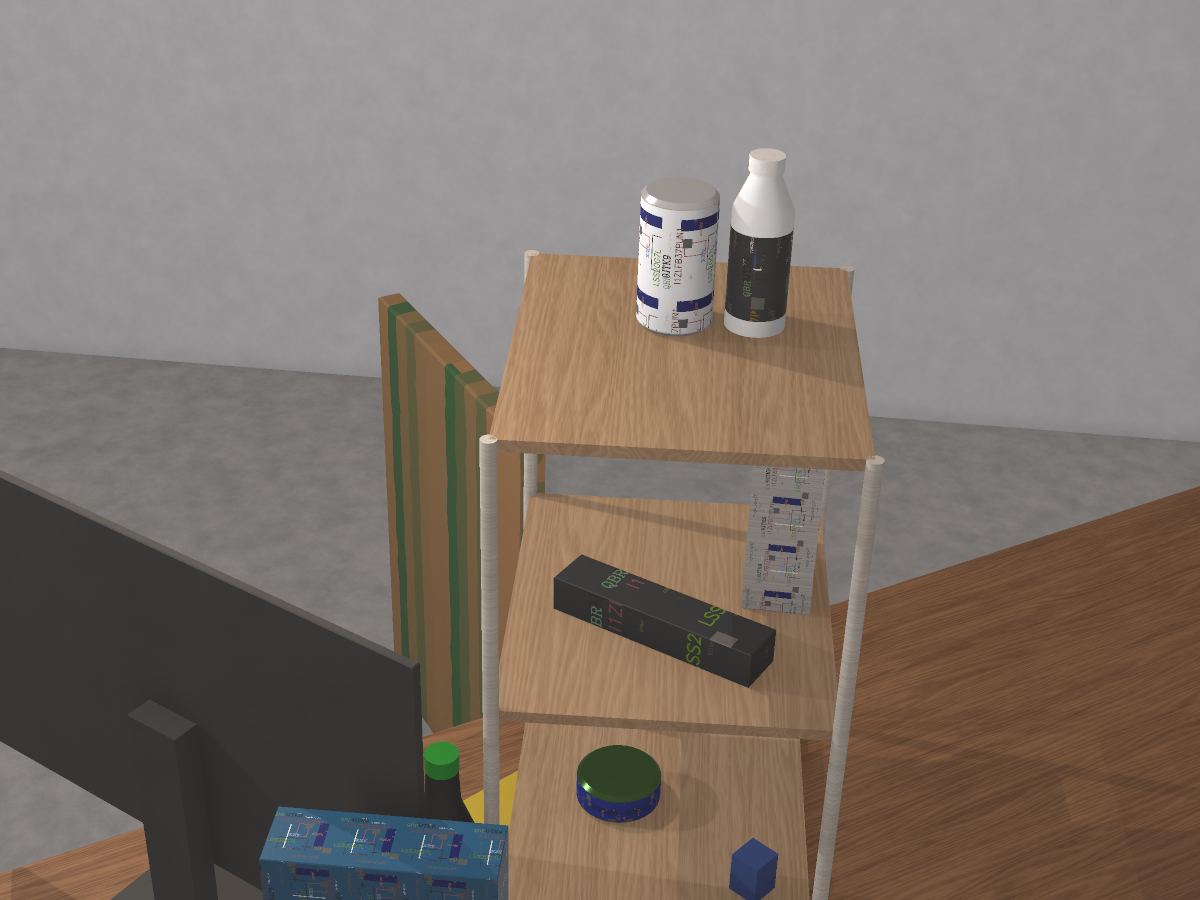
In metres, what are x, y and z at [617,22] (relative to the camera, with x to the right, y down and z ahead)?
(0.040, -0.975, 3.898)

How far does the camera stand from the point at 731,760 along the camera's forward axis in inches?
70.59

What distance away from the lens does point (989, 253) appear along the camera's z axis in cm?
407.8

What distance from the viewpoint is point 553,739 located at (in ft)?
5.953

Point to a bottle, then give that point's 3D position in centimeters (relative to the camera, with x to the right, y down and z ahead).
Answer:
(760, 249), at (13.3, -16.7, 142.1)

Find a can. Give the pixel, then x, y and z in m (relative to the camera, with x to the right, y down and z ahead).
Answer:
(618, 783), at (0.018, 0.333, 1.706)

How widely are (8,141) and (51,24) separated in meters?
0.339

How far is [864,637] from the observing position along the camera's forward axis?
2004 millimetres

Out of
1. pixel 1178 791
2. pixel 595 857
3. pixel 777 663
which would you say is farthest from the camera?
pixel 1178 791

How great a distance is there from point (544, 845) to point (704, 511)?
1.198 feet

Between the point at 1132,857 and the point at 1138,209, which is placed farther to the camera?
the point at 1138,209

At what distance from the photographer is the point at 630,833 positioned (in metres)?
1.696

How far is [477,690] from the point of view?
295.9 centimetres

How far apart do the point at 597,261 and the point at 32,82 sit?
2982 millimetres

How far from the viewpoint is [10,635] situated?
1.527 m

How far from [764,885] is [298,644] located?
573 millimetres

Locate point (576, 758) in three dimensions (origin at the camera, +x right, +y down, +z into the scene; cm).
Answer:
(-2.5, 32.3, 178.9)

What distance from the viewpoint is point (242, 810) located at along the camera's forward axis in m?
1.430
